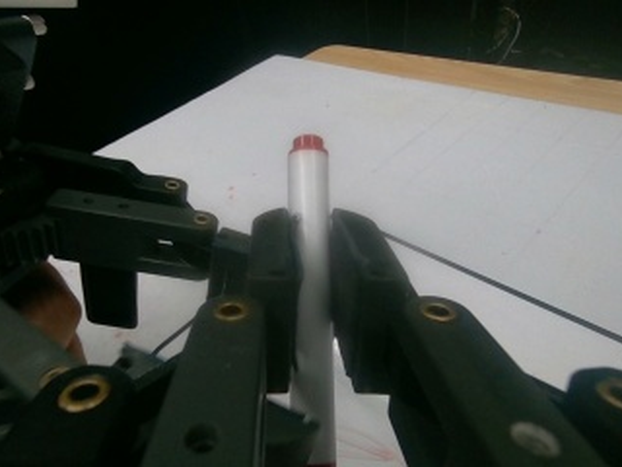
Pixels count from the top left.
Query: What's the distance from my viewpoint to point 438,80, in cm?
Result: It's roughly 44.5 centimeters from the lens.
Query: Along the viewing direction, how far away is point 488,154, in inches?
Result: Roughly 12.7 inches from the viewpoint.
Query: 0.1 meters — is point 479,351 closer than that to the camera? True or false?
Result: True
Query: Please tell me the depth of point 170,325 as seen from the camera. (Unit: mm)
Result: I'd estimate 242 millimeters.
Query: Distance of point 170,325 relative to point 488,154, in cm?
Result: The distance is about 25.4 centimeters.
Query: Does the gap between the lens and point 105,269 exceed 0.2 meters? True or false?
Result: False
